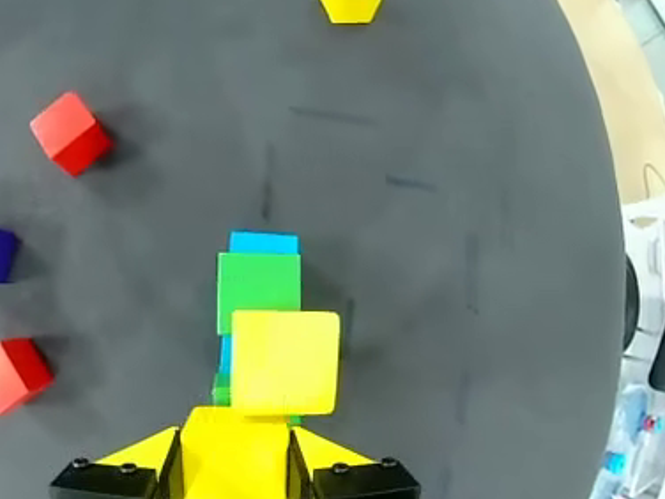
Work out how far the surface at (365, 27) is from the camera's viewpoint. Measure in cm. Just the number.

23.6

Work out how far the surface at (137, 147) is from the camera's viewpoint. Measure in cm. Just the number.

18.1

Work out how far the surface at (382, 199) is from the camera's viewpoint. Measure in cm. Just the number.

21.5

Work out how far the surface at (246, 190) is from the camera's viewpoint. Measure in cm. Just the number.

19.4

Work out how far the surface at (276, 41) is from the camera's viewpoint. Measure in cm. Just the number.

21.5

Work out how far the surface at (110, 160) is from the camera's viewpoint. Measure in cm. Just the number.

17.6

